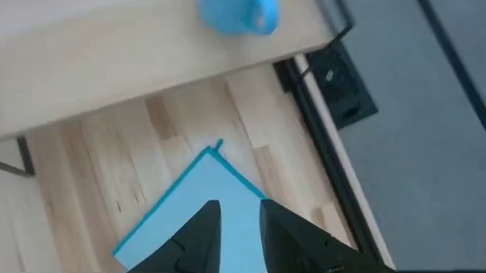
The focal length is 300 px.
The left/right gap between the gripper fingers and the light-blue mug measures 1.6 cm to the right.
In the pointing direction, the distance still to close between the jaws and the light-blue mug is 21.3 cm.
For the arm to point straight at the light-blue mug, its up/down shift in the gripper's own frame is 8.5 cm up.
